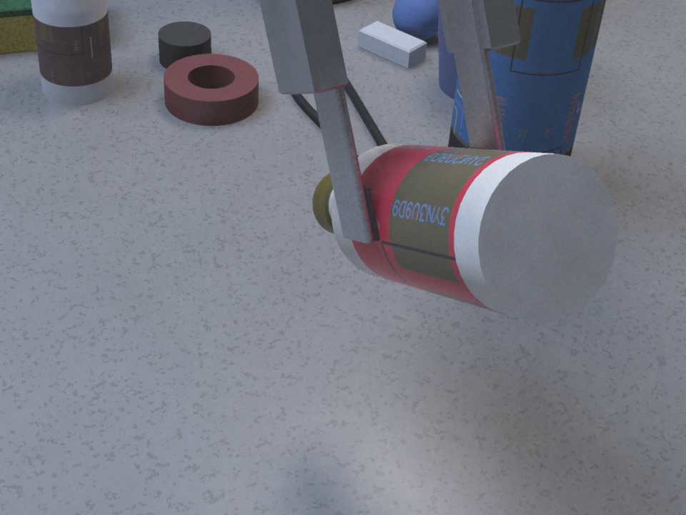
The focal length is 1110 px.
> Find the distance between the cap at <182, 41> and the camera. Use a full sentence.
From the look of it, the cap at <182, 41> is 78.3 cm from the camera.
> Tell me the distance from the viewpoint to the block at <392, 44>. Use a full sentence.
From the viewpoint of this photo, the block at <392, 44> is 81.4 cm away.
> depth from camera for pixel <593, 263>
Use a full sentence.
In camera coordinates, pixel <593, 263> has a depth of 37.7 cm.
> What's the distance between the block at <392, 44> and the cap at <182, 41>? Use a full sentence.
The block at <392, 44> and the cap at <182, 41> sit about 15.3 cm from each other.
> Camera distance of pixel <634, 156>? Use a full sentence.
Measured from the camera, pixel <634, 156> is 74.2 cm away.
